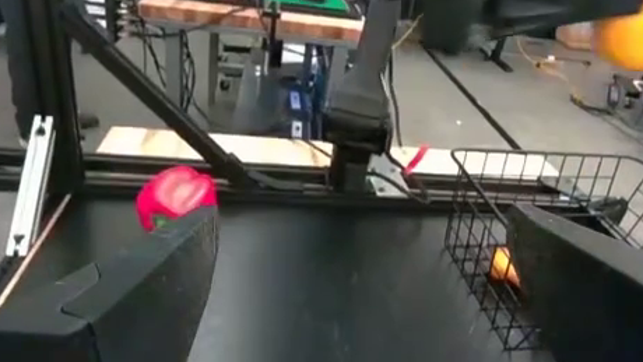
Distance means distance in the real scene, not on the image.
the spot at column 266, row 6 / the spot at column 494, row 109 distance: 7.2 feet
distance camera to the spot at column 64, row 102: 1.7 feet
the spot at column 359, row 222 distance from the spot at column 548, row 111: 10.5 feet
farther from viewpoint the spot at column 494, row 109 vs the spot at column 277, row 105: the spot at column 494, row 109
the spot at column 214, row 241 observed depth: 0.3 feet
